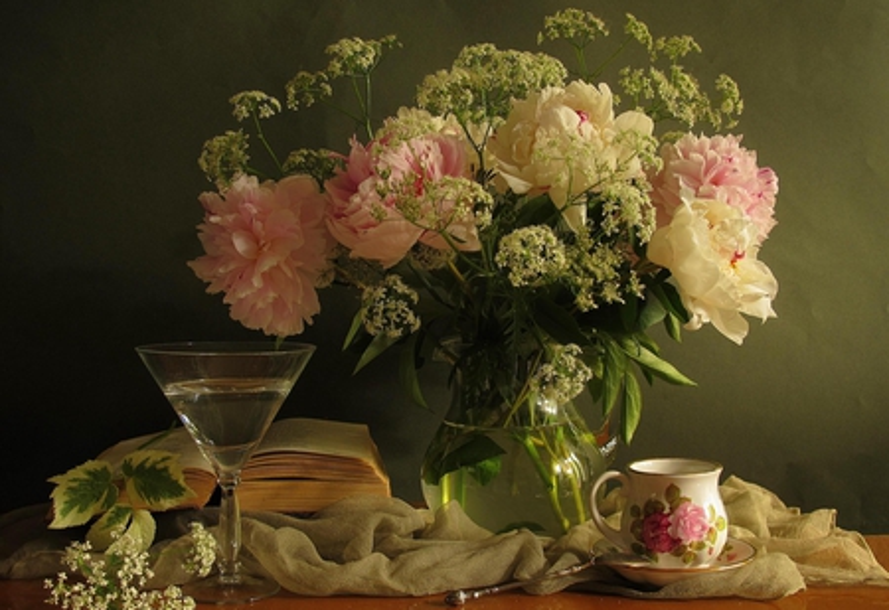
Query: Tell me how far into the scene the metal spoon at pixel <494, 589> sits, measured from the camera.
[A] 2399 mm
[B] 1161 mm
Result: [B] 1161 mm
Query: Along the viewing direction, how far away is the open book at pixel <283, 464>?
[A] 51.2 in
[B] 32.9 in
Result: [A] 51.2 in
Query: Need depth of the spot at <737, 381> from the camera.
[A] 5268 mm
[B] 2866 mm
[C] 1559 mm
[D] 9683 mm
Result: [C] 1559 mm
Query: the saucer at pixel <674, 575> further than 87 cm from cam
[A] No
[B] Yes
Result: [B] Yes
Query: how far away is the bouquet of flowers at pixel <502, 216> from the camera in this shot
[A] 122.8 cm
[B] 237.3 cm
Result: [A] 122.8 cm
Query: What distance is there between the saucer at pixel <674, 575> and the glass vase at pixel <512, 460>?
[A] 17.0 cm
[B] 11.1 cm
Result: [A] 17.0 cm
